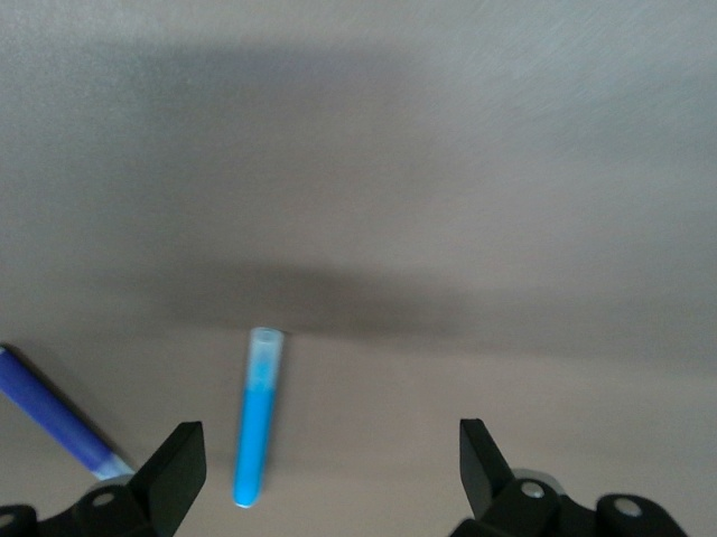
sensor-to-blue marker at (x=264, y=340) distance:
23 cm
